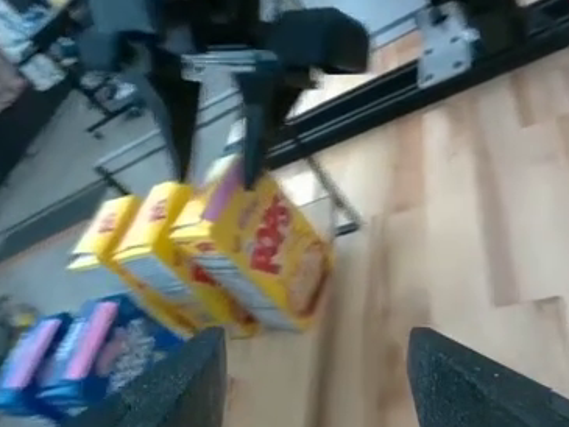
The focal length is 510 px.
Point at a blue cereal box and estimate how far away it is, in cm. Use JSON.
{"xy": [117, 340], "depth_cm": 31.9}
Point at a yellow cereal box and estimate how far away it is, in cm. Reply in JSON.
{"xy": [97, 247], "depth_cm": 39.1}
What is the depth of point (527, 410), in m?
0.07
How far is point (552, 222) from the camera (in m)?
0.37
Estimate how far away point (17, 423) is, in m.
2.30
